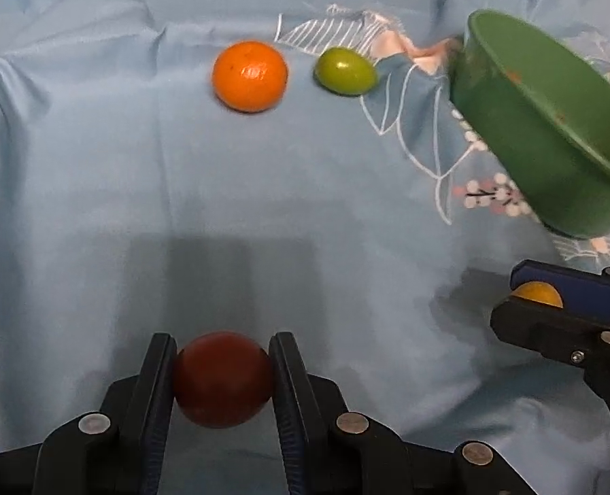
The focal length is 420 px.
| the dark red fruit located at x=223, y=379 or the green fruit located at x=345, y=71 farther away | green fruit |
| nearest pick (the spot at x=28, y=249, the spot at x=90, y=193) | spot at x=28, y=249 |
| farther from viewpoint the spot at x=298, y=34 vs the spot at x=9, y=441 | spot at x=298, y=34 |
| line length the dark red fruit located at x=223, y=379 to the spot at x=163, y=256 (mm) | 99 |
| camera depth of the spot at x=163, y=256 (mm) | 185 |
